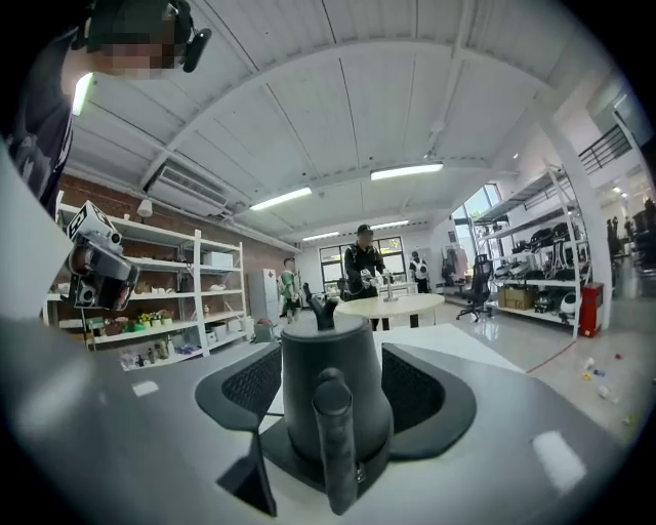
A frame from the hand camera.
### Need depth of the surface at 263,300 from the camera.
Seen from the camera, the surface at 263,300 lies at a depth of 3.61 m.

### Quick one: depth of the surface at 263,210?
The surface at 263,210 appears at a camera distance of 3.34 m.

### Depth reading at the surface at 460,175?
In this image, the depth of the surface at 460,175 is roughly 2.38 m.

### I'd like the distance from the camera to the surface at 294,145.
The surface at 294,145 sits 1.75 m from the camera.

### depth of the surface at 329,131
The surface at 329,131 is at a depth of 1.60 m.

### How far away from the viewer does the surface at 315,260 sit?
From where the picture was taken, the surface at 315,260 is about 5.32 m away.

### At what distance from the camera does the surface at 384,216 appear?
In this image, the depth of the surface at 384,216 is roughly 4.05 m.

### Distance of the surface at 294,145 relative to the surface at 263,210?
Between the surface at 263,210 and the surface at 294,145, the distance is 1.93 m.

